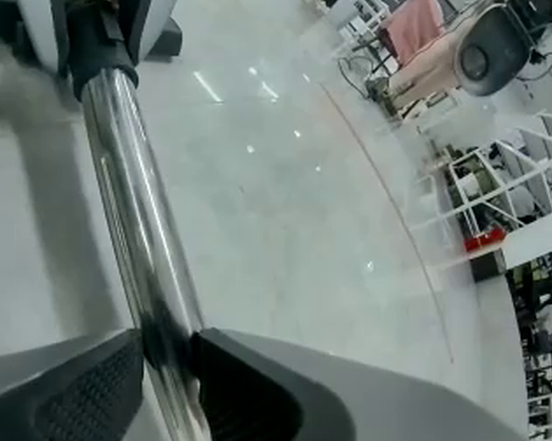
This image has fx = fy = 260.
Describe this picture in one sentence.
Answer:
A gripper with dark textured pads is around a shiny metal tube above a glossy pale floor, with a cluttered workspace of white frames and equipment along the right side.
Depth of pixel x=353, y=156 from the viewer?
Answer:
600 mm
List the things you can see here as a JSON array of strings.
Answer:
["metal tube", "gripper fingers", "floor", "red line on the floor", "pink cloth", "white frames", "red object", "black cable"]
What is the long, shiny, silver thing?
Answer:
It is a polished metal tube or pole.
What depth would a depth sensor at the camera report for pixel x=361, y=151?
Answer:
680 mm
